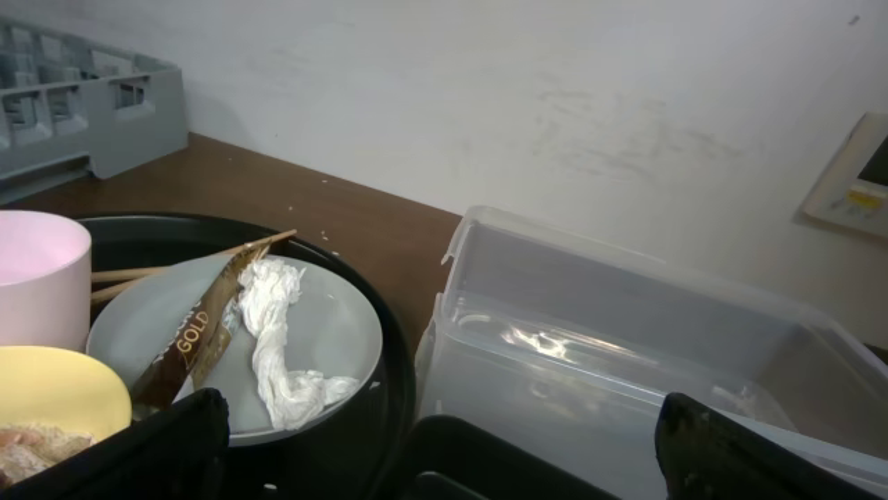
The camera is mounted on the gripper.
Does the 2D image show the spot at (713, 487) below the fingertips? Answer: Yes.
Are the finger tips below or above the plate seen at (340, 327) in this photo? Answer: In the photo, the finger tips are below the plate seen at (340, 327).
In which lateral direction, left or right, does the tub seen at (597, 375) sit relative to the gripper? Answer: It's right for the tub seen at (597, 375).
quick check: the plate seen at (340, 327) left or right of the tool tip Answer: Left.
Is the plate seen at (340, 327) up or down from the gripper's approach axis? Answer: For pointing at the plate seen at (340, 327), the required vertical shift in gripper coordinates is down.
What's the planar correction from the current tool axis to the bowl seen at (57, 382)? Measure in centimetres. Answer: Aligning the claw with the bowl seen at (57, 382) in gripper coordinates takes 19.6 cm to the left and 8.6 cm down.
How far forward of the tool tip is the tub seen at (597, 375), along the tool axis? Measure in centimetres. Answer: 11.6 cm forward.
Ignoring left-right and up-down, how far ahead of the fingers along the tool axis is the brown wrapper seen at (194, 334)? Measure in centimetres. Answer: 16.5 cm forward.
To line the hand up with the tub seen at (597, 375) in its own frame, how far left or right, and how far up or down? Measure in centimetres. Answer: In the gripper's frame, pointing the fingers straight at the tub seen at (597, 375) calls for a shift of 8.2 cm to the right and 8.7 cm down.
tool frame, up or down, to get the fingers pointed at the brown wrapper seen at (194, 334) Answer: You'd move down.
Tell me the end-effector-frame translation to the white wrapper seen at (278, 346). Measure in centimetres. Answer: Shift 11.9 cm to the left, 12.9 cm down and 19.5 cm forward.
